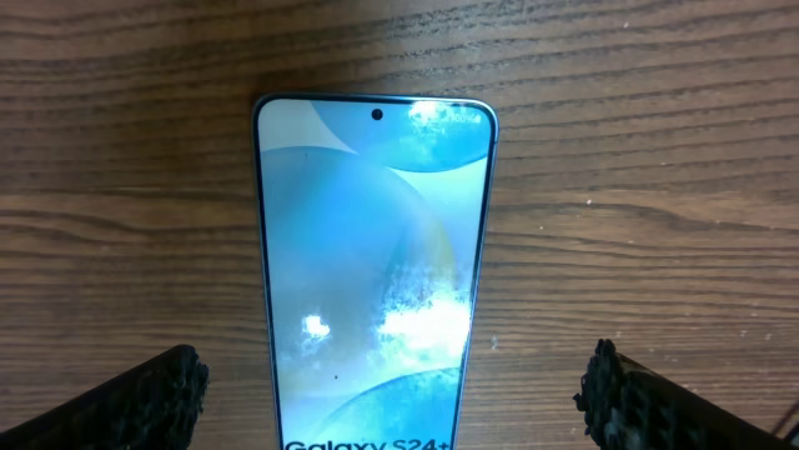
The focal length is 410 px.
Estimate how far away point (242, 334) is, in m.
0.158
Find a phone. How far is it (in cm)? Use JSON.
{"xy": [376, 161], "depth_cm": 12.8}
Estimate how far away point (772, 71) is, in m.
0.136
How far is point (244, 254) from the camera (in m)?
0.145
